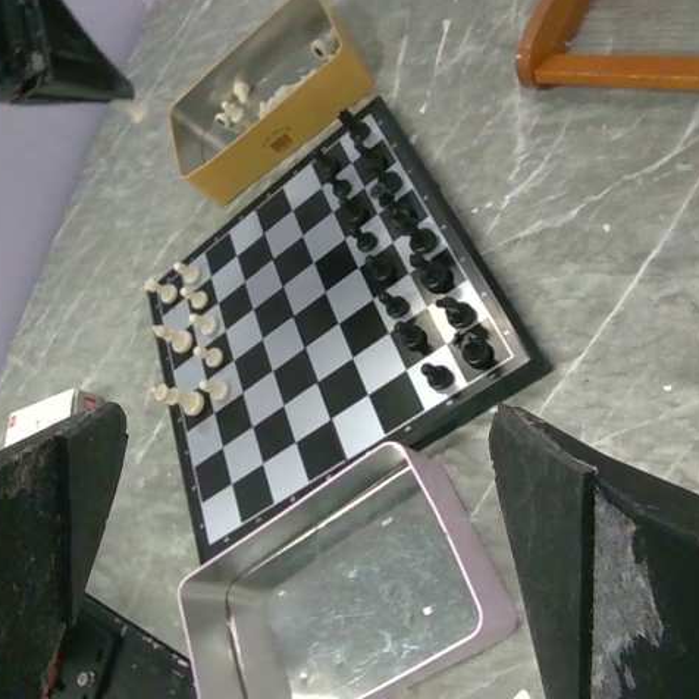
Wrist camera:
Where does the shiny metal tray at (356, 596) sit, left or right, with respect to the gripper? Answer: From what I can see, right.
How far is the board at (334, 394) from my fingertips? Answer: 11.7 inches away.
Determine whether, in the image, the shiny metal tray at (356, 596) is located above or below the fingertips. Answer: In the image, the shiny metal tray at (356, 596) is below the fingertips.
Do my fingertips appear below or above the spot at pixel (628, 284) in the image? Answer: In the image, the fingertips are below the spot at pixel (628, 284).
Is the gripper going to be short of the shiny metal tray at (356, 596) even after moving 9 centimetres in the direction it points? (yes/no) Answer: no
